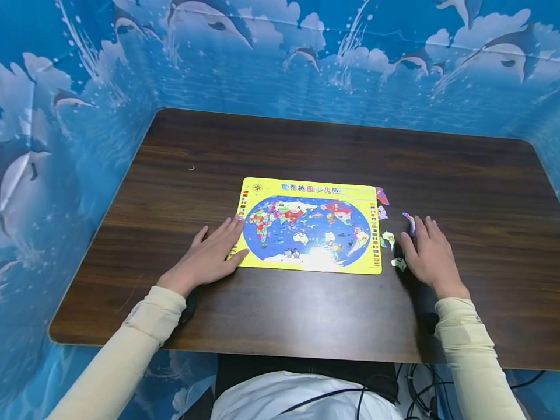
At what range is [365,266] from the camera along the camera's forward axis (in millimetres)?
516

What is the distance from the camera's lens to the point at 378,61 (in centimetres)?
55.6

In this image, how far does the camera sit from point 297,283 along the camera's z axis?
50.6cm

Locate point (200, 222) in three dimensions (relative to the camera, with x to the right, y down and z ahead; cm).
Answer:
(-15.8, 2.9, 57.7)

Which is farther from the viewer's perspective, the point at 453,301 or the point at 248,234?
the point at 248,234

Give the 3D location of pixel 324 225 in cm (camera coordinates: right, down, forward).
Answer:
(9.3, 3.5, 56.5)

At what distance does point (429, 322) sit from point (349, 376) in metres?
0.203

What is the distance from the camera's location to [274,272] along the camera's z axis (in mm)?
520

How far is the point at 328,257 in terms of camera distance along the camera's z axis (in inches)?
20.66

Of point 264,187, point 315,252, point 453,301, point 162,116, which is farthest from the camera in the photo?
point 162,116

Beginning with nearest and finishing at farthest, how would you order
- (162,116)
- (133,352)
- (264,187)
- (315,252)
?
1. (133,352)
2. (315,252)
3. (264,187)
4. (162,116)

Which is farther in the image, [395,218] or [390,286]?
[395,218]

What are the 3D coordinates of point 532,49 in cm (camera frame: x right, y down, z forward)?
(48.3, -34.4, 47.9)

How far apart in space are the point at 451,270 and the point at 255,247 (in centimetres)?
35.0

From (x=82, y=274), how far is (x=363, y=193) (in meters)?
0.568

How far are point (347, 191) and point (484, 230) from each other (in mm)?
308

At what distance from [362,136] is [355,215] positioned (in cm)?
27.9

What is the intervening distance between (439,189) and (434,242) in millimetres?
227

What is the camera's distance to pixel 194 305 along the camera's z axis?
0.487 metres

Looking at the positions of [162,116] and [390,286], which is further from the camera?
[162,116]

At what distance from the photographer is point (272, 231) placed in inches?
22.16

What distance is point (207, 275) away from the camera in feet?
1.466

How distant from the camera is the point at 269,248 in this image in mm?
542
